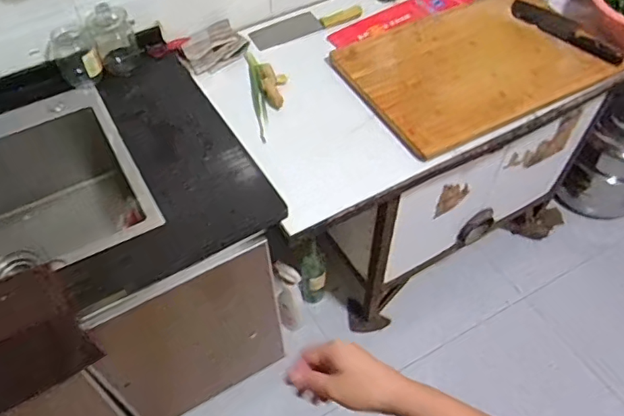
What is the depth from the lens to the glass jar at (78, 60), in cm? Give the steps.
Edges: (58, 29), (90, 85)
Actual size across the line of sight: about 13.5 cm
Apparent size = sqrt((90 - 58)^2 + (85 - 29)^2) = 64 px
Focal length: about 520 px
Depth = focal length * actual size / apparent size = 520 * 13.5 / 64 = 109.7 cm
